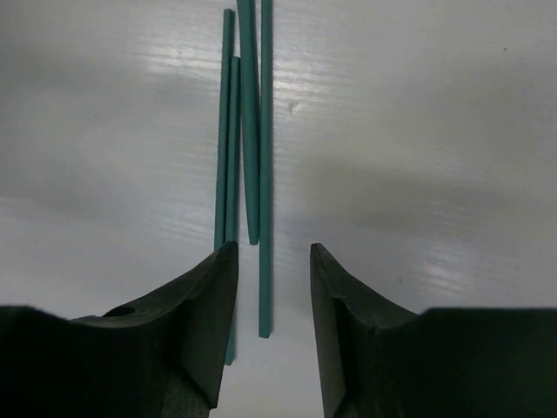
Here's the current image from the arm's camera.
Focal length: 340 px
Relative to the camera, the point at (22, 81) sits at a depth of 20.1 cm.
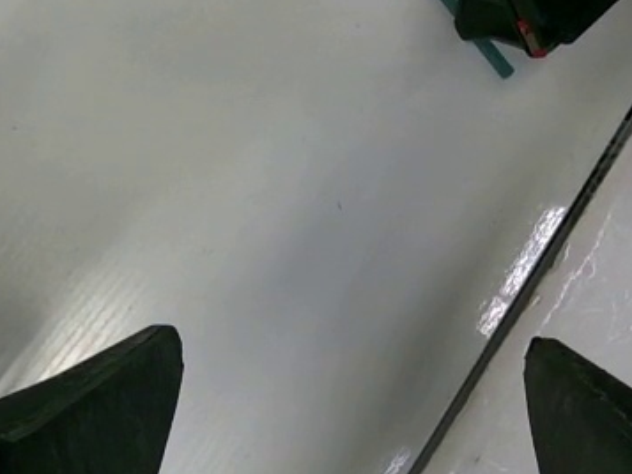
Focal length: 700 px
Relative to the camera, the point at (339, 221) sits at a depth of 36.9 cm.
